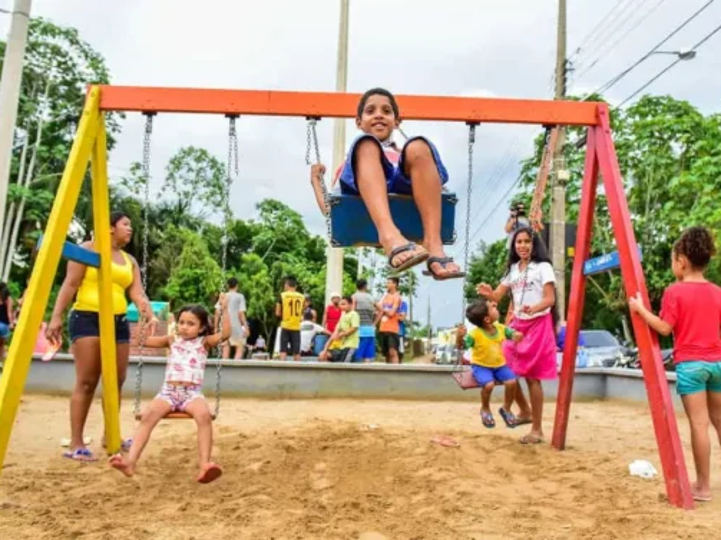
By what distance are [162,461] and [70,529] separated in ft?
4.79

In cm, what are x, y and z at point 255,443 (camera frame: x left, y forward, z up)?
(76, 485, -126)

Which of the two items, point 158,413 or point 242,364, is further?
point 242,364

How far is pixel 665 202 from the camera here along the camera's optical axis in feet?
69.0

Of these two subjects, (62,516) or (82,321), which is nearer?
(62,516)

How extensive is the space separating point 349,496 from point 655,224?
2018 cm

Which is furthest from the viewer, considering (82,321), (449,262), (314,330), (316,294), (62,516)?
(316,294)

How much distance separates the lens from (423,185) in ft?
12.4

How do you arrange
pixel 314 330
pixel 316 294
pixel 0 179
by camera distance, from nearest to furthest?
pixel 0 179, pixel 314 330, pixel 316 294

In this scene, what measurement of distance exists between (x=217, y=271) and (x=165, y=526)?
850 inches

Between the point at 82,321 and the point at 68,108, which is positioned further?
the point at 68,108

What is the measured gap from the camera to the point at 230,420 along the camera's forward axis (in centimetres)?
625

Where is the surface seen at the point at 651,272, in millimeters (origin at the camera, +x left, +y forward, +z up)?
(-9257, 21470, -92)

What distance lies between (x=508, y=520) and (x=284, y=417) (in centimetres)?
387

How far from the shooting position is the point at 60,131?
23.2 meters

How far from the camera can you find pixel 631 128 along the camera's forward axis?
21447mm

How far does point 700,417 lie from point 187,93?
344 cm

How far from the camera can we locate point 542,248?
5.17m

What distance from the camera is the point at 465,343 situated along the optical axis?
4.89 m

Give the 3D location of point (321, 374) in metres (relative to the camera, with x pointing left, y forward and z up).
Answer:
(0.49, 8.49, -1.32)

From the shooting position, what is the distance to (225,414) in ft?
21.9

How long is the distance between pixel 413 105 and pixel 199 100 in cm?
131

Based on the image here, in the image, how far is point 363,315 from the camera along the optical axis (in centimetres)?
1017
